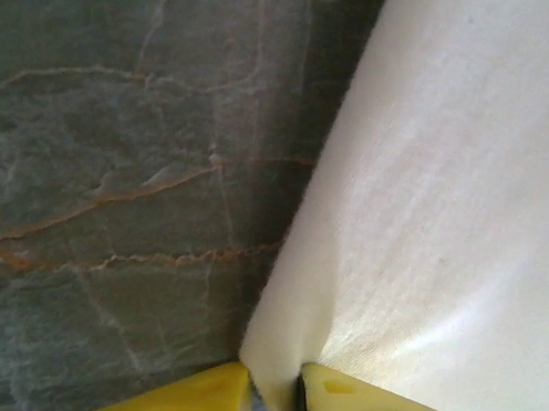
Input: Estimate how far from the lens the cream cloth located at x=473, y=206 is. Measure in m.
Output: 0.085m.
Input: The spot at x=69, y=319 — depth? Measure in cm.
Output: 7.1cm.
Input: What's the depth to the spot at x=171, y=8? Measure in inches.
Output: 2.3in.
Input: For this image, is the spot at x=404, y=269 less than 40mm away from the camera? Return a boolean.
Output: False
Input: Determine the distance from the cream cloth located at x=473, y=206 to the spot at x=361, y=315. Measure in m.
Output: 0.031m.
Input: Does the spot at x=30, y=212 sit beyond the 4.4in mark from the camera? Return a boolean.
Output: False
